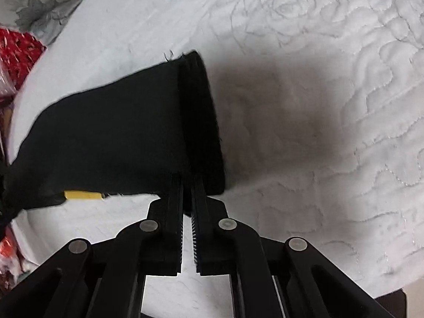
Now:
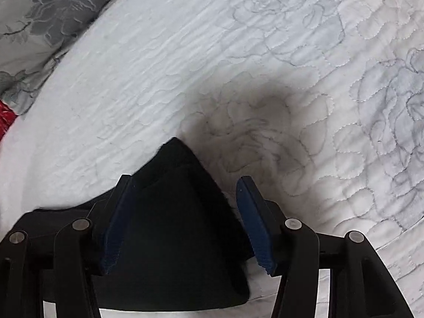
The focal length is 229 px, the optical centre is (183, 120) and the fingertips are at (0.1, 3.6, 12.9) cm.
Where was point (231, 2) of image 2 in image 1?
out of view
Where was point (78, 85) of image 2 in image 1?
[109, 0]
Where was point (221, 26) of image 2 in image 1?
out of view
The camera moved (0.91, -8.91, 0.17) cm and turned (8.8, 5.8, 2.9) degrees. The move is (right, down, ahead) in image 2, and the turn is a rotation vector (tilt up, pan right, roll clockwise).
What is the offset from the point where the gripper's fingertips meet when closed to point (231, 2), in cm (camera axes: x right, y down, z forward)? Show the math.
Match in image 1: out of view, so can't triangulate
Estimated depth ≈ 18.8 cm
Right of the camera ≈ 4.4 cm
Down from the camera ≈ -10.8 cm
Offset = (right, down, depth) - fingertips = (4.4, -10.8, 18.8) - (0.1, 3.6, 12.9) = (4.3, -14.4, 5.9) cm
If I closed now, would that point be between the fingertips? no
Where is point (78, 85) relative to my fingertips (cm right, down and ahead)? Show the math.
Match in image 1: (109, 0)
Lens distortion: too large to triangulate
Estimated depth ≈ 31.1 cm
Right of the camera ≈ -15.5 cm
Down from the camera ≈ -5.2 cm
Offset = (right, down, depth) - fingertips = (-15.5, -5.2, 31.1) - (0.1, 3.6, 12.9) = (-15.6, -8.8, 18.2) cm
If I closed now, would that point be between the fingertips? no
